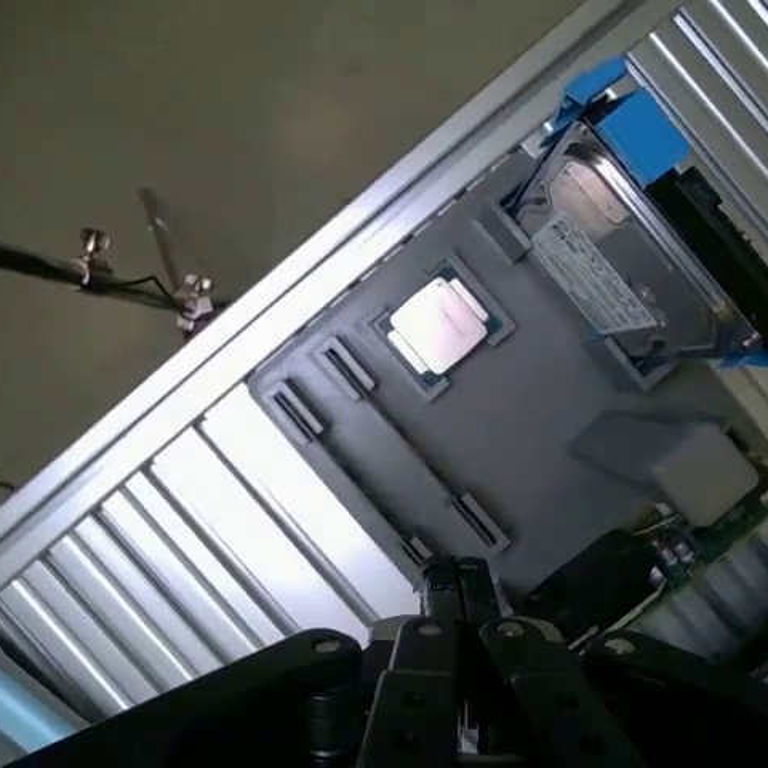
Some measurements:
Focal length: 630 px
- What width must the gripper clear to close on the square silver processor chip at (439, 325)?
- 48 millimetres.
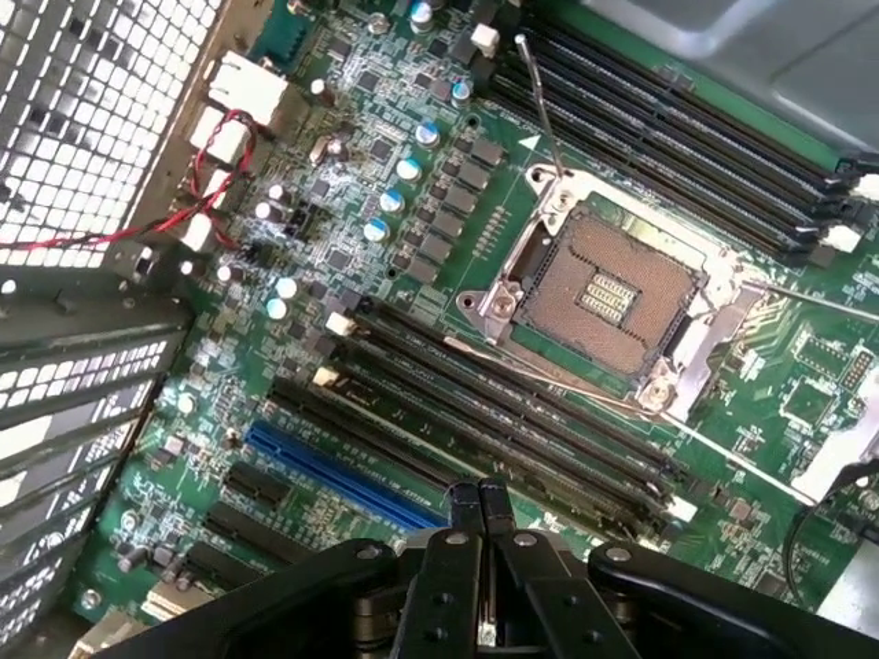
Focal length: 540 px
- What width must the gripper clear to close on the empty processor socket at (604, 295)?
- 58 millimetres.
